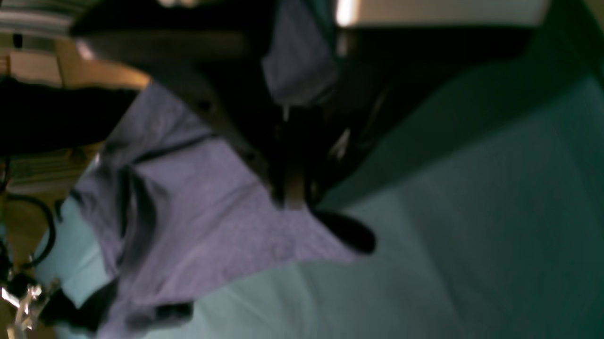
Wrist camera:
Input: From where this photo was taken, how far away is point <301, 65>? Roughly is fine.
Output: About 25 centimeters
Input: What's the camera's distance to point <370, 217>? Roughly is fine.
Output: About 24 centimeters
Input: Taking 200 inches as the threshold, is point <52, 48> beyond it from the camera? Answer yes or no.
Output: No
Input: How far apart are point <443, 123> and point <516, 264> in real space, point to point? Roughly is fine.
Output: About 12 centimeters
